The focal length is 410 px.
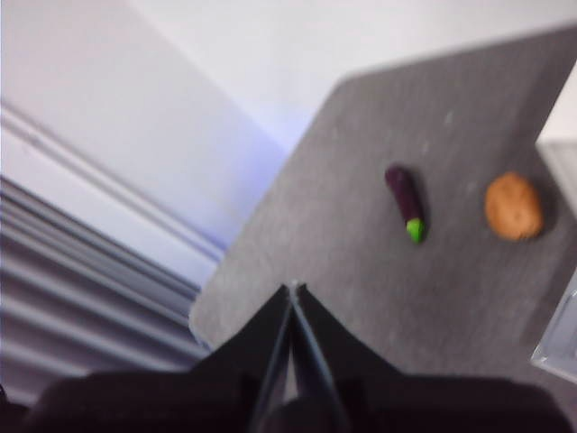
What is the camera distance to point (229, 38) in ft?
3.96

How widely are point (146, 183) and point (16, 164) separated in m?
0.35

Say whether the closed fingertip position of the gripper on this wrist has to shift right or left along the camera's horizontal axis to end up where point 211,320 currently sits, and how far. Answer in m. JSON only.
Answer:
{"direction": "left", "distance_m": 0.181}

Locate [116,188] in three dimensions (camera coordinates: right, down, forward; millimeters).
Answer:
(-569, -86, 1296)

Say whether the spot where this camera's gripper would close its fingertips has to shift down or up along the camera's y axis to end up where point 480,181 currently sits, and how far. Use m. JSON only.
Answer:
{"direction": "up", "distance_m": 0.077}

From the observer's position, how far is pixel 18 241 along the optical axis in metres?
1.19

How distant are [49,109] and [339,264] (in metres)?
0.96

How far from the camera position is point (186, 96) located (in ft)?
4.30

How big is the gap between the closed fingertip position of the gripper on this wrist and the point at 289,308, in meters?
0.02

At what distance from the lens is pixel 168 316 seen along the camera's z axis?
55.92 inches

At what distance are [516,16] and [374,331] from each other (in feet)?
1.96

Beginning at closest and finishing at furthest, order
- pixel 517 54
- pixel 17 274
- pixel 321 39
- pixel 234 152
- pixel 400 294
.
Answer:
1. pixel 400 294
2. pixel 517 54
3. pixel 321 39
4. pixel 17 274
5. pixel 234 152

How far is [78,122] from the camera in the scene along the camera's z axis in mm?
1192

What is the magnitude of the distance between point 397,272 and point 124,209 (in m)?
1.01

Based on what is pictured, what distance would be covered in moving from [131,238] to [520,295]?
1212 millimetres

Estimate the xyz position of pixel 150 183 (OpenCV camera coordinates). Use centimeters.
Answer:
(-47.7, -10.4, 133.5)

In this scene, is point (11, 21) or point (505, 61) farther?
point (11, 21)

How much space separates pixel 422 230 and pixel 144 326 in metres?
1.10

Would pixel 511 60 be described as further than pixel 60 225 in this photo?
No

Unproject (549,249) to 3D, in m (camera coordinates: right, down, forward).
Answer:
(0.310, 0.042, 0.499)

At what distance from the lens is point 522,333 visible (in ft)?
1.53

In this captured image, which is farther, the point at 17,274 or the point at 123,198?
the point at 123,198

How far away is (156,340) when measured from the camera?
1415 millimetres

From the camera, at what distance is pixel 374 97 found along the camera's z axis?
37.89 inches

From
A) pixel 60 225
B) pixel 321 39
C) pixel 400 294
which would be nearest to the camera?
pixel 400 294

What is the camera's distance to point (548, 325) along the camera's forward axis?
1.472 ft

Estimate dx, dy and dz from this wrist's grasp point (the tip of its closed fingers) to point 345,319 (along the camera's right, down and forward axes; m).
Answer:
(0.079, 0.139, 0.507)
